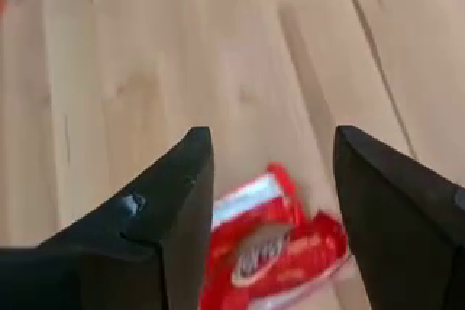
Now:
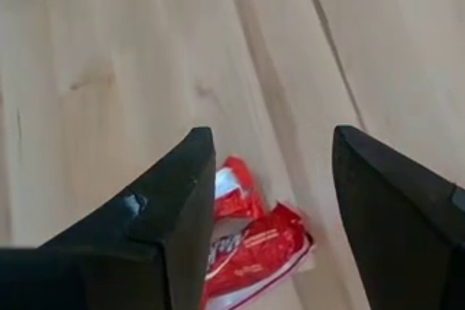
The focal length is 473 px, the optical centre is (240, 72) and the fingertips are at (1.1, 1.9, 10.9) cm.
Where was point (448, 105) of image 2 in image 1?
out of view
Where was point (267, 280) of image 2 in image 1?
[308, 285]
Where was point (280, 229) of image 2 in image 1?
[322, 236]
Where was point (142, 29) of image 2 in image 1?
[186, 36]
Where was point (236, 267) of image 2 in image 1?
[279, 271]
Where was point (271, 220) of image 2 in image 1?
[313, 227]
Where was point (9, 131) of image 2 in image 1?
[57, 132]
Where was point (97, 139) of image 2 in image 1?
[141, 143]
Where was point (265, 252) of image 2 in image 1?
[307, 258]
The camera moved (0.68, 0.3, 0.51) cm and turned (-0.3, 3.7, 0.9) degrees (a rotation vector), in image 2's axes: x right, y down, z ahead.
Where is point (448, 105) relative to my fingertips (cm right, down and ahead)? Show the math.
Match in image 1: out of view, so can't triangulate
Depth by eye ≈ 22.6 cm
Right of the camera = (x - centre x) · depth / focal length = (448 - 240) · 22.6 / 473 = 9.9 cm
Down from the camera = (y - centre y) · depth / focal length = (105 - 72) · 22.6 / 473 = 1.6 cm
Offset = (right, down, depth) - fingertips = (9.9, 1.6, 22.6) - (1.1, 1.9, 10.9) = (8.8, -0.3, 11.7) cm
Is that point where the fingertips would close? no
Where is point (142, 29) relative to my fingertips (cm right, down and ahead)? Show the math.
Match in image 1: (186, 36)
Lens distortion: small
Corrected for the turn = (186, 36) rotated by (0.3, -3.7, -0.9) degrees = (154, 34)
Disparity in x = 154 - 142 = 12 px
Pixels from centre = 154 - 240 = -86 px
Depth = (focal length · move right - pixels from centre · move ahead) / disparity = (473 · 0.68 - (-86) · 0.51) / 12 = (321.64 - (-43.86)) / 12 = 365.5 / 12 = 30.5 cm
Right of the camera = (x - centre x) · depth / focal length = (142 - 240) · 30.5 / 473 = -6.3 cm
Down from the camera = (y - centre y) · depth / focal length = (29 - 72) · 30.5 / 473 = -2.8 cm
Offset = (right, down, depth) - fingertips = (-6.3, -2.8, 30.5) - (1.1, 1.9, 10.9) = (-7.4, -4.7, 19.6) cm
Is that point where the fingertips would close? no
